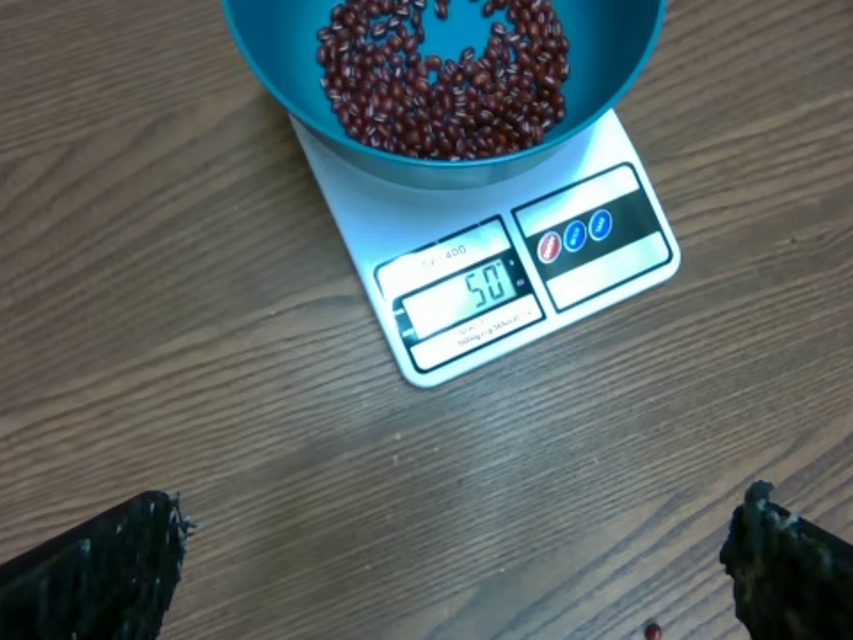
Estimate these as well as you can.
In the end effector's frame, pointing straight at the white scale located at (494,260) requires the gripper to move down.
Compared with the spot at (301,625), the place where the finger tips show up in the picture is higher.
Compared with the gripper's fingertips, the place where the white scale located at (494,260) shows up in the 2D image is higher.
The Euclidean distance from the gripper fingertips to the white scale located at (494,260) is 19.8 centimeters.
